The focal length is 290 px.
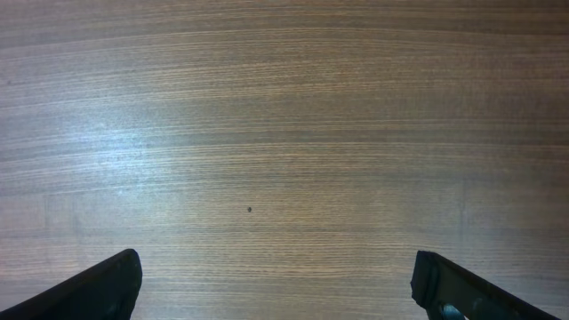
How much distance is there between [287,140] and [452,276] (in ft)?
0.852

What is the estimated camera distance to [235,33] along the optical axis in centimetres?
33.5

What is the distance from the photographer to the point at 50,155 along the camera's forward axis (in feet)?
1.135

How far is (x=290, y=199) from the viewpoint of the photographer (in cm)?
32.6

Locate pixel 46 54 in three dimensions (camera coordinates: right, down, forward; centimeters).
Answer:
(-28.8, -12.8, 34.9)

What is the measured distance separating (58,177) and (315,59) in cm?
33.7

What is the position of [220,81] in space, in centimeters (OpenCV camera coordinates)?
(-7.0, -9.1, 33.5)

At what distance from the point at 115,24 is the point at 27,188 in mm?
225

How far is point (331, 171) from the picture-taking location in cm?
32.4

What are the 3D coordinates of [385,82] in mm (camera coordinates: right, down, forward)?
(117, -87, 323)

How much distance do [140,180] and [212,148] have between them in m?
0.094

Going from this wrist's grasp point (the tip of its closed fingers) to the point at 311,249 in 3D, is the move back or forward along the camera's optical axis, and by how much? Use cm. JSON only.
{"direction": "forward", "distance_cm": 22.8}

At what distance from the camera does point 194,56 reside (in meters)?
0.337

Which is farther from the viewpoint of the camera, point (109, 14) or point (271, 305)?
point (109, 14)

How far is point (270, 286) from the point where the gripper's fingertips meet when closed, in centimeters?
25.5

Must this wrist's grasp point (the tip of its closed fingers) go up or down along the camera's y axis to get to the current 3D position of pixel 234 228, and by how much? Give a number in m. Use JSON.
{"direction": "down", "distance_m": 0.043}

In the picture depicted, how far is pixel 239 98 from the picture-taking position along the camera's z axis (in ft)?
1.092

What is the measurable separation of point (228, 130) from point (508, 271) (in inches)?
13.58

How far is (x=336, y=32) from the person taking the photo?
1.075 feet

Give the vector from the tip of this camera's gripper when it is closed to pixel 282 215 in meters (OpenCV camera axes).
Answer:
(0.001, 0.029, 0.231)

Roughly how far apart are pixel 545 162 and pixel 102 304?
0.409 m

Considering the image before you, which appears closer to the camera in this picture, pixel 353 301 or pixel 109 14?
pixel 353 301

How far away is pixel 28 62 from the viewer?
1.151 ft

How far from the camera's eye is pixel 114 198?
33.9 centimetres
